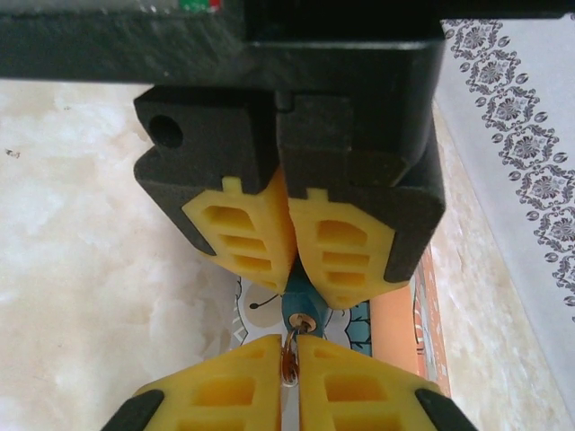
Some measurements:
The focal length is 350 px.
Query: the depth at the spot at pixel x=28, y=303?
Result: About 15.2 cm from the camera.
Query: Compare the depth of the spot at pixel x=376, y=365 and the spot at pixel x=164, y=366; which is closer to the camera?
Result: Closer: the spot at pixel x=376, y=365
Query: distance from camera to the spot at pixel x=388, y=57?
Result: Looks like 3.8 cm.
